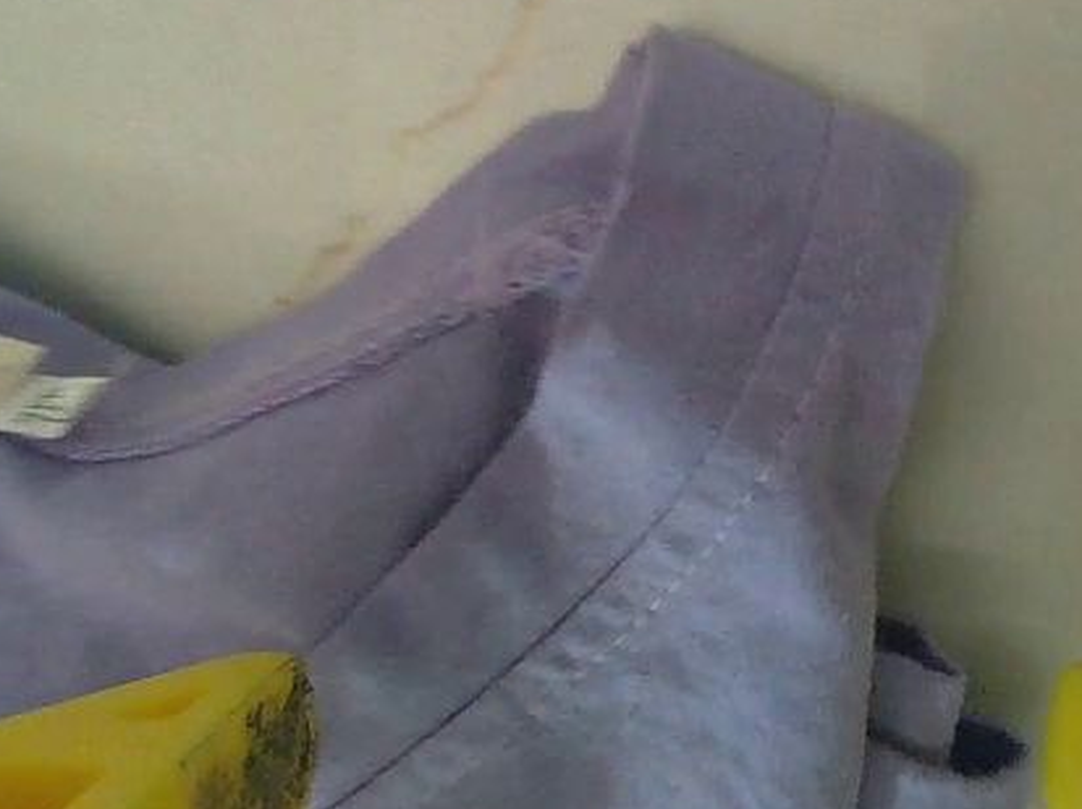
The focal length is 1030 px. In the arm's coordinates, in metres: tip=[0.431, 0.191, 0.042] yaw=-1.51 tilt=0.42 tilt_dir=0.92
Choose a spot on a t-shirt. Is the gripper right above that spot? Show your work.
T-shirt: pixel (546, 483)
Spot straight below the gripper: (707, 662)
Offset right in the picture ≈ -0.016 m
Offset up in the picture ≈ 0.017 m
Picture right, in the arm's axes = (cos(yaw), sin(yaw)) = (cos(-1.51), sin(-1.51)) = (0.061, -0.998)
Picture up, in the arm's axes = (-sin(yaw), cos(yaw)) = (0.998, 0.061)
Move = offset right × picture right + offset up × picture up = -0.016 × (0.061, -0.998) + 0.017 × (0.998, 0.061) = (0.016, 0.017) m
New position = tip + move = (0.431, 0.191) + (0.016, 0.017) = (0.447, 0.208) m
Distance to move = √(0.016² + 0.017²) = 0.023 m
Lined up (within 0.02 m)? 0.023 ≥ 0.02, so no
